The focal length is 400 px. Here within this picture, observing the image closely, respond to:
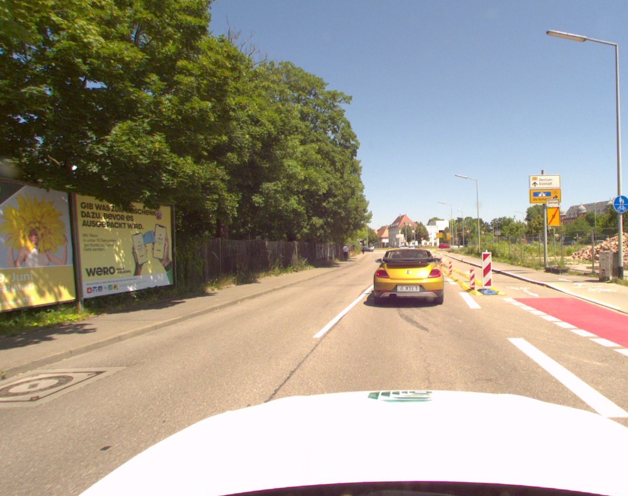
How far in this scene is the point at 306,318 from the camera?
8856 mm

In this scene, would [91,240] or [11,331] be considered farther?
[91,240]

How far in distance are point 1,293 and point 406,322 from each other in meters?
7.94

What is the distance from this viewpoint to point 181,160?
10.3m

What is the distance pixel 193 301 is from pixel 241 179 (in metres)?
5.82

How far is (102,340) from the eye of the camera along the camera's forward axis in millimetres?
7753

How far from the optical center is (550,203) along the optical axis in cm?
1697

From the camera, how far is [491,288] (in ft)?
40.2

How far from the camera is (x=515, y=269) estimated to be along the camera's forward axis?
2158 centimetres

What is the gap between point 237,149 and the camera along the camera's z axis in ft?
45.7

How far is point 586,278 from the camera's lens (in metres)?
13.9

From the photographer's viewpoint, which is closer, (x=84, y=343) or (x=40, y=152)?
(x=84, y=343)

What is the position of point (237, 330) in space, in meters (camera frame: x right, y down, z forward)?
(-1.35, 1.56, 8.09)

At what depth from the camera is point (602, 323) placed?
6.69 metres

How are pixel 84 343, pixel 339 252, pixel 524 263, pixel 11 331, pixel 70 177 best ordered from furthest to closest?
pixel 339 252
pixel 524 263
pixel 70 177
pixel 11 331
pixel 84 343

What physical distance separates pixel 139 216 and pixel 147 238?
711 mm

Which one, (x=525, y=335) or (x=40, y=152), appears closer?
(x=525, y=335)

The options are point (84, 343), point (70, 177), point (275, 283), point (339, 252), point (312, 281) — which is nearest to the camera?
point (84, 343)

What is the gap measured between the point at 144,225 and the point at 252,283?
5.90 m

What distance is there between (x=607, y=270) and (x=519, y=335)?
30.2ft

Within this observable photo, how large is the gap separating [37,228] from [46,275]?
3.40 ft

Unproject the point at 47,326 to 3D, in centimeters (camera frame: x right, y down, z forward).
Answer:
(-510, 153, 918)

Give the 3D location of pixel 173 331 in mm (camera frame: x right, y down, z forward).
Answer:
(-2656, 1637, 8655)
